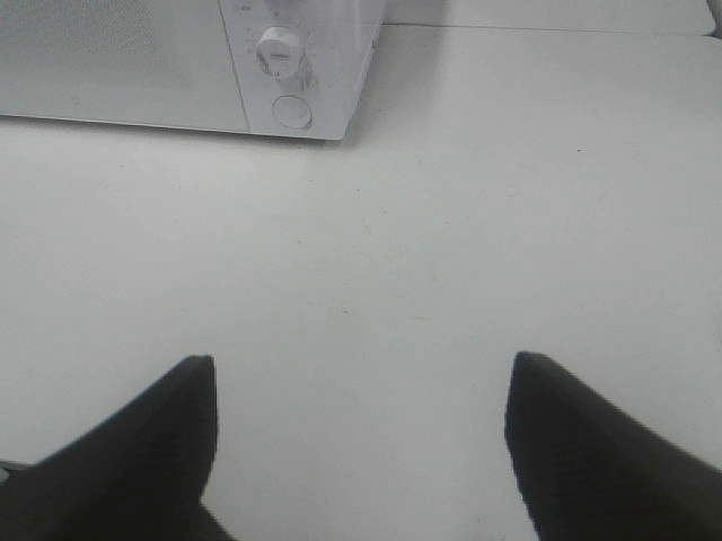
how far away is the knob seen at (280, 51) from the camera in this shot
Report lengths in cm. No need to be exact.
45 centimetres
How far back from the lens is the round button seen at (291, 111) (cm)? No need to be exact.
51 centimetres
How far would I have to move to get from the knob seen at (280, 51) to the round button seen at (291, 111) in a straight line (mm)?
70 millimetres
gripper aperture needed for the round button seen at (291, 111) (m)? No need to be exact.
0.04 metres
